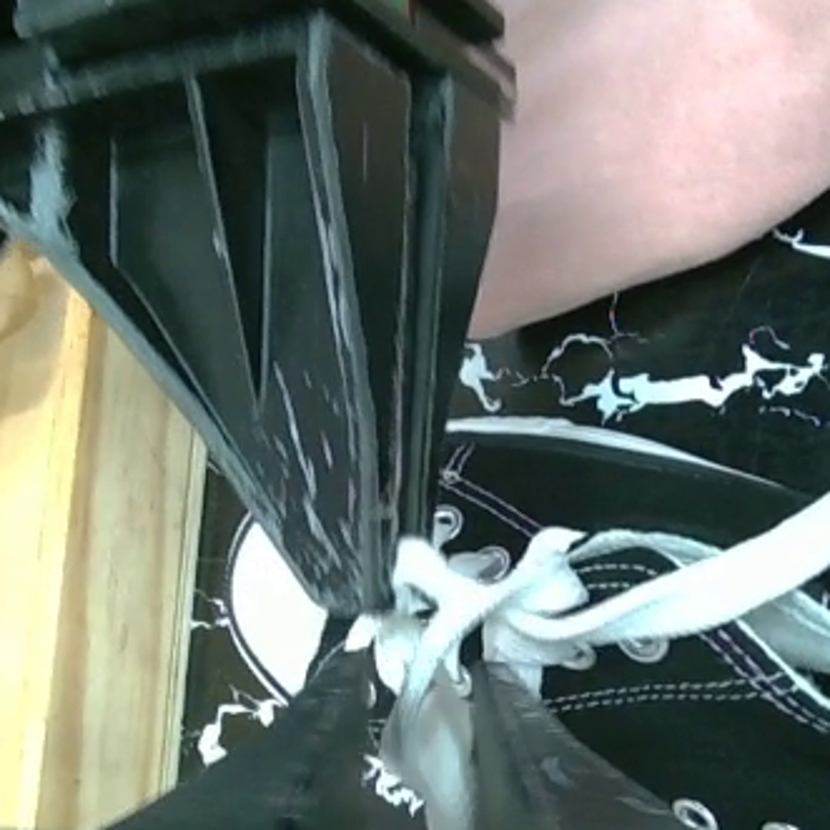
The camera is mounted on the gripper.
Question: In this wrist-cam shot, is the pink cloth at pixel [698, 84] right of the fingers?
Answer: yes

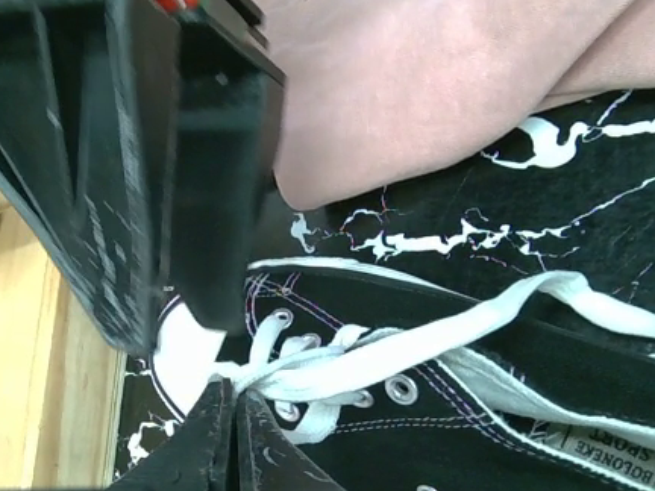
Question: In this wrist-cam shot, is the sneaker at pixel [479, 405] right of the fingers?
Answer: yes

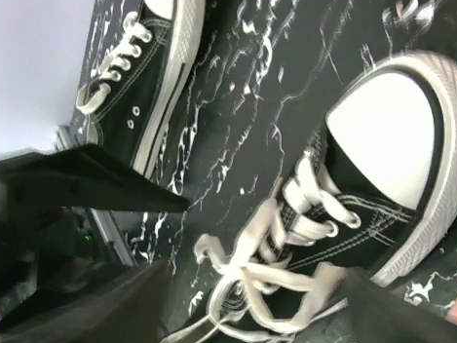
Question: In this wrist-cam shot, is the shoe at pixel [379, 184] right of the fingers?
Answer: yes

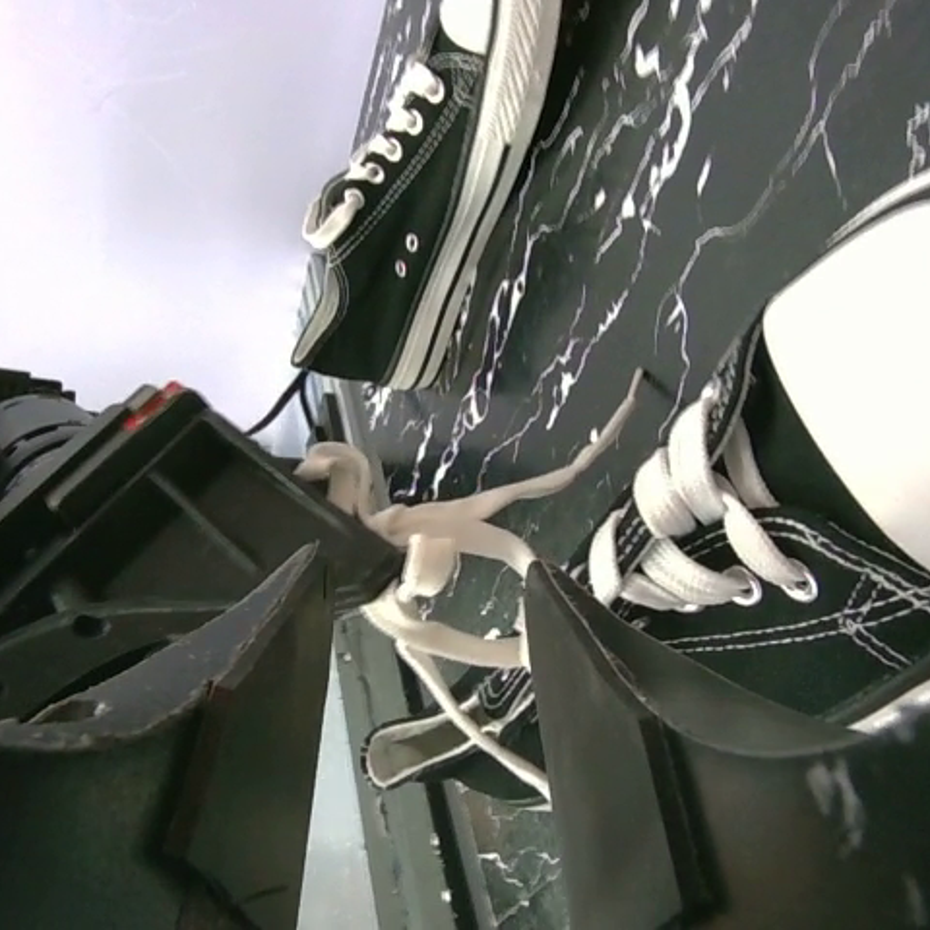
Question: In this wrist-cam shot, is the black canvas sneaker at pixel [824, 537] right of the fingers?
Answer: yes

